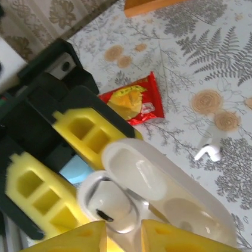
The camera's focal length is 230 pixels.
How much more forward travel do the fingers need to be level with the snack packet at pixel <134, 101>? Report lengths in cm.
27.1
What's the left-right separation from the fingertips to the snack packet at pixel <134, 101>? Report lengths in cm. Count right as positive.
2.1
